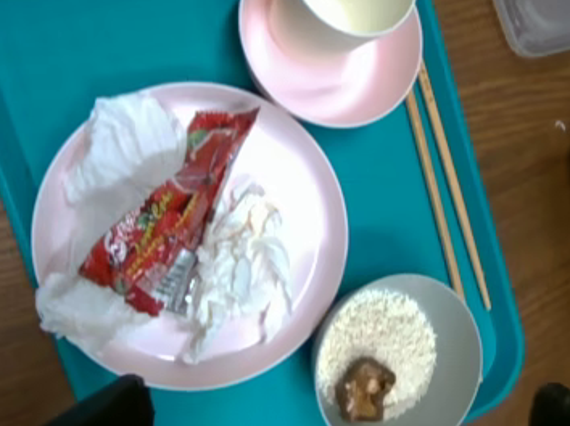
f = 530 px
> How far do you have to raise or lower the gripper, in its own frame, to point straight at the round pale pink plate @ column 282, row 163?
Down by 1.9 in
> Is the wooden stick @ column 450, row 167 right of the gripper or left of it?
Right
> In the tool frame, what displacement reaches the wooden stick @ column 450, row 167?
Right by 3.2 in / down by 2.7 in / forward by 12.0 in
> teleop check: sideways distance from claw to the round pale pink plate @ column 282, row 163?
Left by 1.5 in
